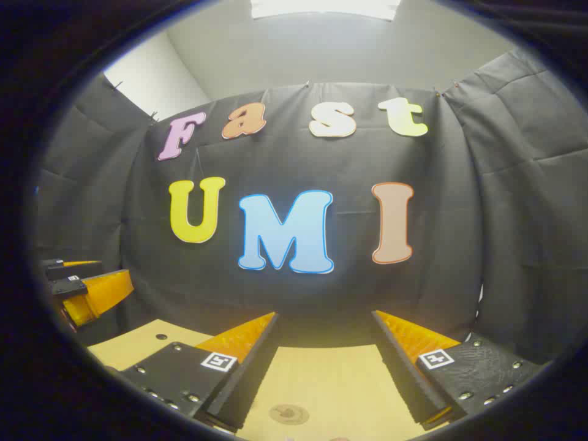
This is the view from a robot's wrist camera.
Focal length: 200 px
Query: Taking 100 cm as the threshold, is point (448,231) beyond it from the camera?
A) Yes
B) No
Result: B
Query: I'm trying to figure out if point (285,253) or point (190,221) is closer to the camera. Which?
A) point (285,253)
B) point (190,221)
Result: A
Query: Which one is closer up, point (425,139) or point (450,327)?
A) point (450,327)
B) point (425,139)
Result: A
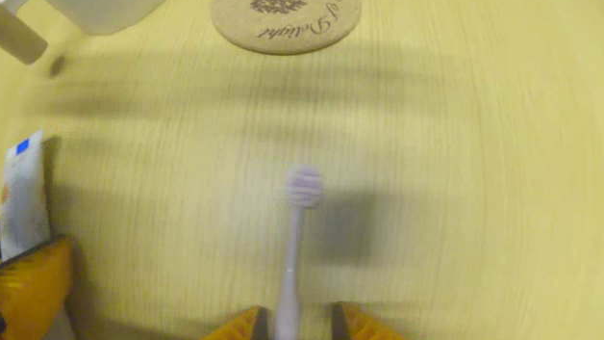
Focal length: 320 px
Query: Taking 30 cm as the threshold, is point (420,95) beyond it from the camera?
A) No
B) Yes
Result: A
